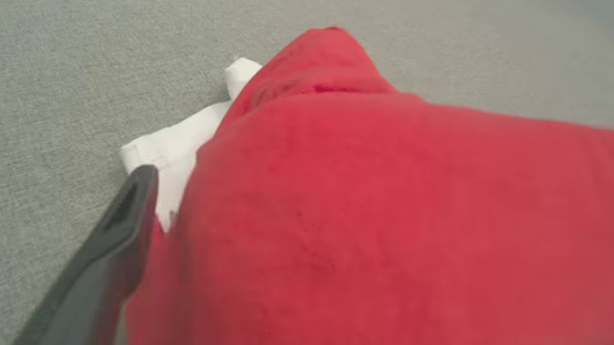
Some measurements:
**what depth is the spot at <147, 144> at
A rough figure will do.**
16 centimetres

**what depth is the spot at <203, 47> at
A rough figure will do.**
23 centimetres

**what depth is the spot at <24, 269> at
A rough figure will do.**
12 centimetres

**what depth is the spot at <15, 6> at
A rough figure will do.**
21 centimetres

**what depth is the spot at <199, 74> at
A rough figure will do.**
21 centimetres

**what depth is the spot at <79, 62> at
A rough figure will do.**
19 centimetres

